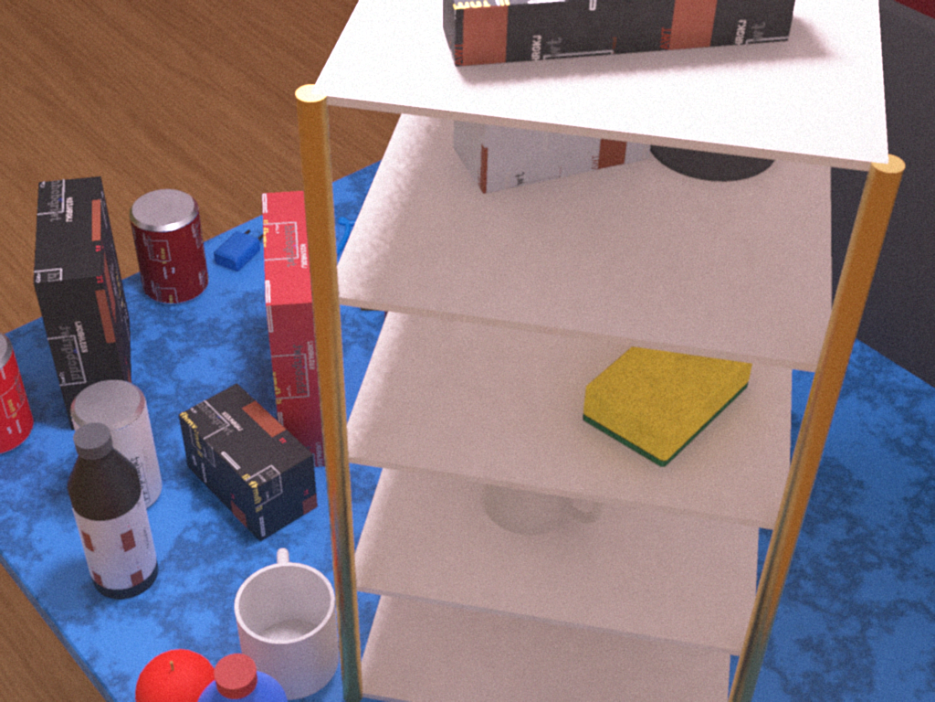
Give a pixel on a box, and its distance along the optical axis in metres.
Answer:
(80, 286), 1.242 metres

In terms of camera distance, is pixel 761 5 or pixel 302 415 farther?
pixel 302 415

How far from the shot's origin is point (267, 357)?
56.88 inches

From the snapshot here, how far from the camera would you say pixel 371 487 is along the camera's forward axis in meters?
1.311

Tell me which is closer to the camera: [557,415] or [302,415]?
[557,415]

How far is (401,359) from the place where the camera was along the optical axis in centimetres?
101.1

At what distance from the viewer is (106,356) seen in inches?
51.35

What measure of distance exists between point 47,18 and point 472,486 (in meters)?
2.793

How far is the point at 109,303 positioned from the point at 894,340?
0.814 meters

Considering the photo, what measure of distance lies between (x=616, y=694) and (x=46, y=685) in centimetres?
118.5

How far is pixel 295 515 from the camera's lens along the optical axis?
1.274 metres

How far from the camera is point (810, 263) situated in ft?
2.862

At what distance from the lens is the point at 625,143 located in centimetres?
93.8

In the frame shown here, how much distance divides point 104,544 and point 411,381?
345 millimetres

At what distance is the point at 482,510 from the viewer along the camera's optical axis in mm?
1094

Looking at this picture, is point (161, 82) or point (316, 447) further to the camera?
point (161, 82)

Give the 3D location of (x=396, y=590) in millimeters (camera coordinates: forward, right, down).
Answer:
(1033, -54, 184)

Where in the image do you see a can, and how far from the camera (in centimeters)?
(169,246), 144.6 centimeters

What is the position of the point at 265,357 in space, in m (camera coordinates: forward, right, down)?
(1.445, -0.217, 0.007)
